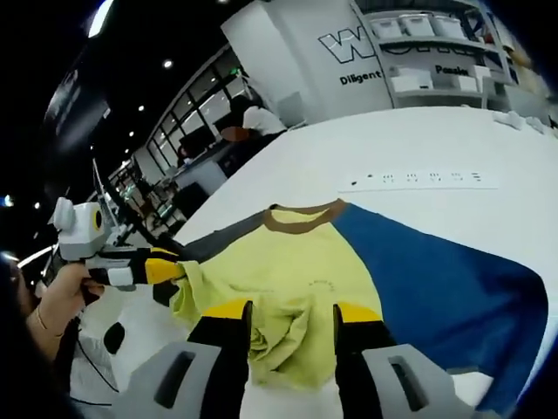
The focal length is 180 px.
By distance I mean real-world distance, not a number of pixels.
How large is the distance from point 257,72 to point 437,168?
2.432 metres

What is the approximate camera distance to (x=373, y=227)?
21.2cm

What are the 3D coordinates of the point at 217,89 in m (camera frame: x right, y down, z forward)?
(-1.414, -2.541, 2.767)

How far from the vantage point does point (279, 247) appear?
0.251 m

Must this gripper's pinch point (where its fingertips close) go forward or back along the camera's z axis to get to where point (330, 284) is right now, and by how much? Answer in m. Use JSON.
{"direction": "forward", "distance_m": 0.050}

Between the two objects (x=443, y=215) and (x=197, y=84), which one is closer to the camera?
(x=443, y=215)

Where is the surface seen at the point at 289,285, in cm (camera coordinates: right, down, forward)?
(0.0, 7.4, 19.8)

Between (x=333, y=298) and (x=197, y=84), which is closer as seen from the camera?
(x=333, y=298)

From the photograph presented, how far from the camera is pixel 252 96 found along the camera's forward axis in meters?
1.911

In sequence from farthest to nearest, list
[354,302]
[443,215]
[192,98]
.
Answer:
[192,98], [443,215], [354,302]

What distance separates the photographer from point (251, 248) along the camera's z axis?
27.5cm

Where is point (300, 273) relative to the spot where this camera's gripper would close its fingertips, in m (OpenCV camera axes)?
(0.001, 0.007, 0.076)

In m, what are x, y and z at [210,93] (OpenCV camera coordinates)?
(-1.603, -2.538, 2.862)

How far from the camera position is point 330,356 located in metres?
0.115

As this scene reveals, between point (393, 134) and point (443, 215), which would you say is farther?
point (393, 134)

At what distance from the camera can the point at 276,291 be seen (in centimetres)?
19.7

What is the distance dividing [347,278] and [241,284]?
13.5 centimetres

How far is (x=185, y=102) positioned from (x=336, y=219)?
15.287 feet

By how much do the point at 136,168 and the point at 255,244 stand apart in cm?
270.3

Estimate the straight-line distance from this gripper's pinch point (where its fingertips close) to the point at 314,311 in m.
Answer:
0.046

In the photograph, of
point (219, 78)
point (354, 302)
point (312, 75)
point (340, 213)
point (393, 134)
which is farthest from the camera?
point (219, 78)

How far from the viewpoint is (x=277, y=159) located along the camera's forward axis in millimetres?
587

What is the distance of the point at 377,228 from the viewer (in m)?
0.207

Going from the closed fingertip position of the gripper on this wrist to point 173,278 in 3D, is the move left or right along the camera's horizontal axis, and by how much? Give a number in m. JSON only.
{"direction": "left", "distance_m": 0.153}

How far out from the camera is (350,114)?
201.1 cm

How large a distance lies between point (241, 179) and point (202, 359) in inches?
22.85

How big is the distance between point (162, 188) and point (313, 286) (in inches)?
190.75
